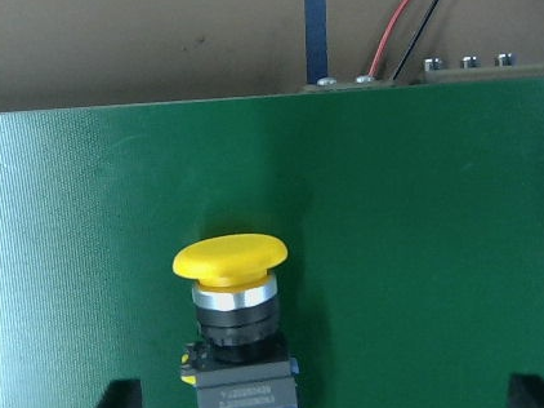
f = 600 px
From the lens, pixel (237, 172) is about 22 centimeters away.
The distance between the camera and pixel (250, 394) comes out to 20 centimeters.
The z-distance from the camera to pixel (30, 41) is 28 centimeters.
